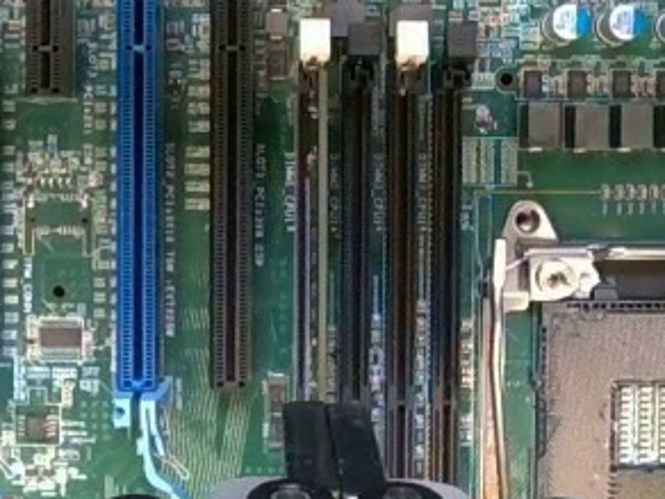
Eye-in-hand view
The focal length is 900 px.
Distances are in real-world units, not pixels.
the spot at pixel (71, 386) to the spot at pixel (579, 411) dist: 12cm
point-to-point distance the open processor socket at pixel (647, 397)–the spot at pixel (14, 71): 16cm
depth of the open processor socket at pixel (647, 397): 22cm
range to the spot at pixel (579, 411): 21cm
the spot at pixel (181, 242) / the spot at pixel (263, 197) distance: 2cm
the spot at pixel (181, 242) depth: 20cm
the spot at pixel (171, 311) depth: 21cm
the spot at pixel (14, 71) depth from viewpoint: 20cm
